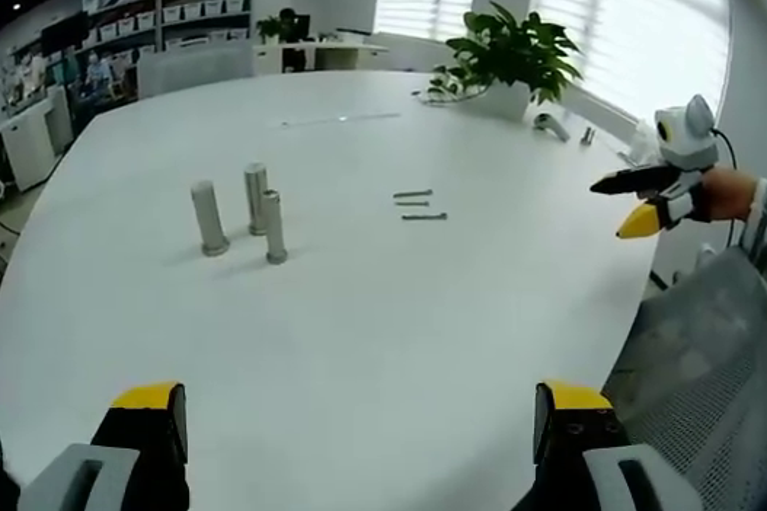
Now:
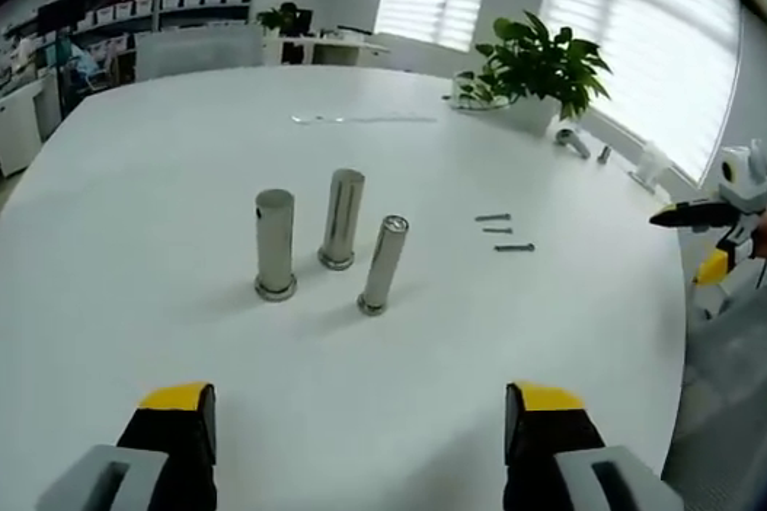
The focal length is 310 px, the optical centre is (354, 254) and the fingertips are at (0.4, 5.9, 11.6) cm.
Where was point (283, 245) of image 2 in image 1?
[213, 219]
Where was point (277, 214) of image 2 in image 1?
[203, 197]
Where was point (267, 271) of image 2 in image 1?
[207, 239]
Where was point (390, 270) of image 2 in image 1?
[277, 229]
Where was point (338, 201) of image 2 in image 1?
[250, 187]
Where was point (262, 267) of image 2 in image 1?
[204, 237]
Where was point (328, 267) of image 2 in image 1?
[253, 233]
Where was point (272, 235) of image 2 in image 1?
[205, 213]
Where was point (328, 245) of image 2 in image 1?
[252, 219]
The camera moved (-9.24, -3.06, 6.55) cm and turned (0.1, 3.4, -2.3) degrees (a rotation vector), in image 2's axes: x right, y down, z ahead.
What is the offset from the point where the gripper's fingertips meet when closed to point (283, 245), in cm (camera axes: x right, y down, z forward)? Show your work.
Same point in image 1: (213, 219)
Lens distortion: too large to triangulate
Depth by eye ≈ 16.2 cm
Right of the camera = (x - centre x) * depth / focal length = (283 - 354) * 16.2 / 310 = -3.7 cm
Down from the camera = (y - centre y) * depth / focal length = (245 - 254) * 16.2 / 310 = -0.5 cm
From the fingertips = (right, down, depth) - fingertips = (-3.7, -0.5, 16.2) - (0.4, 5.9, 11.6) = (-4.1, -6.4, 4.6) cm
Between the fingers? no
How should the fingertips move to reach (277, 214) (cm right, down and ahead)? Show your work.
Same point in image 1: (203, 197)
Lens distortion: too large to triangulate
Depth by eye ≈ 14.6 cm
Right of the camera ≈ -3.8 cm
Down from the camera ≈ -1.9 cm
From the fingertips = (right, down, depth) - fingertips = (-3.8, -1.9, 14.6) - (0.4, 5.9, 11.6) = (-4.2, -7.8, 3.0) cm
Between the fingers? no
